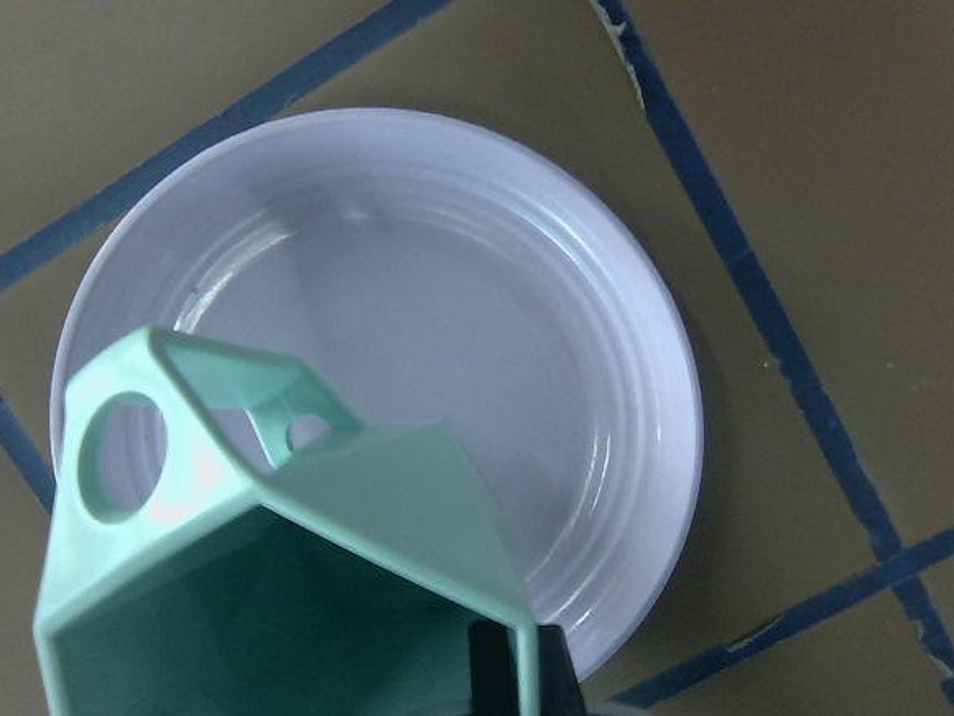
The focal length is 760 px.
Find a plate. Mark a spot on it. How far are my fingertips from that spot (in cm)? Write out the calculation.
Where the fingertips would meet: at (516, 671), depth ~ 16.0 cm
Plate: at (407, 251), depth ~ 24.4 cm
Ahead = object depth - fingertip depth = 24.4 - 16.0 = 8.4 cm
Right of the fingertips ~ -2.8 cm
Down from the fingertips ~ -10.5 cm
Distance = sqrt(ahead**2 + right**2 + down**2) = sqrt(8.4**2 + (-2.8)**2 + (-10.5)**2) = 13.7 cm
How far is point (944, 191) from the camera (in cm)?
23.8
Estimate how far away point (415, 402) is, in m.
0.254
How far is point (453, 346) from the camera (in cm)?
25.0
